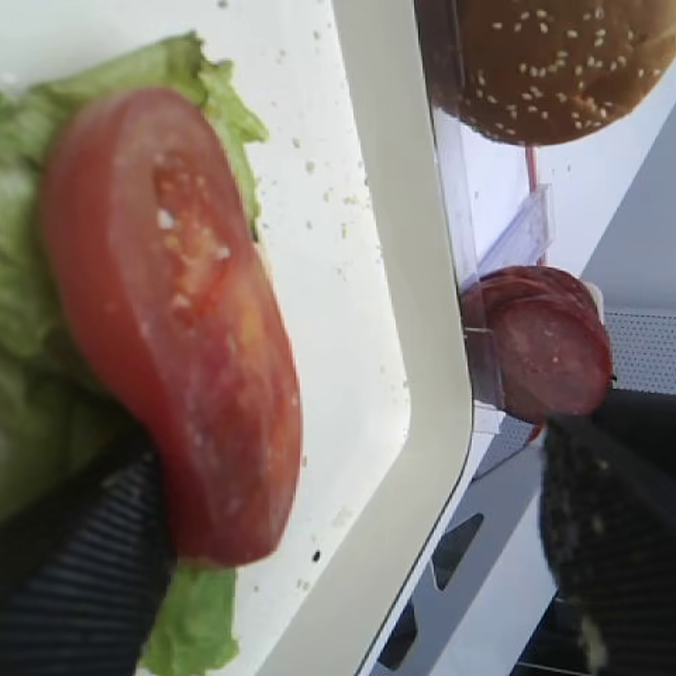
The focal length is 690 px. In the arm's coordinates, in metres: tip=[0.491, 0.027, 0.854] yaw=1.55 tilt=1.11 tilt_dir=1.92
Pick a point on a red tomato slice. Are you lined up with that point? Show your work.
Red tomato slice: pixel (168, 299)
Where the gripper would land if lowered vertically: (274, 452)
Gap right in the picture ~ -0.025 m
Gap up in the picture ~ 0.029 m
Picture right, in the arm's axes = (cos(yaw), sin(yaw)) = (cos(1.55), sin(1.55)) = (0.021, 1.000)
Picture up, in the arm's axes = (-sin(yaw), cos(yaw)) = (-1.000, 0.021)
Move = gap right * picture right + gap up * picture up = -0.025 * (0.021, 1.000) + 0.029 * (-1.000, 0.021) = (-0.030, -0.024) m
Target = tip + move = (0.491, 0.027) + (-0.030, -0.024) = (0.461, 0.003) m
Distance to move = sqrt((-0.030)**2 + (-0.024)**2) = 0.038 m
Lined up (within 0.02 m)? 0.038 >= 0.02, so no
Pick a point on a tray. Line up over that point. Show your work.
Tray: pixel (368, 397)
Where the gripper would land if lowered vertically: (274, 452)
Gap right in the picture ~ 0.117 m
Gap up in the picture ~ -0.012 m (measured parallel to the ground, though from here the point appears above the landing spot)
Picture right, in the arm's axes = (cos(yaw), sin(yaw)) = (cos(1.55), sin(1.55)) = (0.021, 1.000)
Picture up, in the arm's axes = (-sin(yaw), cos(yaw)) = (-1.000, 0.021)
Move = gap right * picture right + gap up * picture up = 0.117 * (0.021, 1.000) + (-0.012) * (-1.000, 0.021) = (0.014, 0.117) m
Target = tip + move = (0.491, 0.027) + (0.014, 0.117) = (0.505, 0.144) m
Distance to move = sqrt(0.014**2 + 0.117**2) = 0.118 m
Lined up before moving (within 0.02 m)? 0.118 >= 0.02, so no
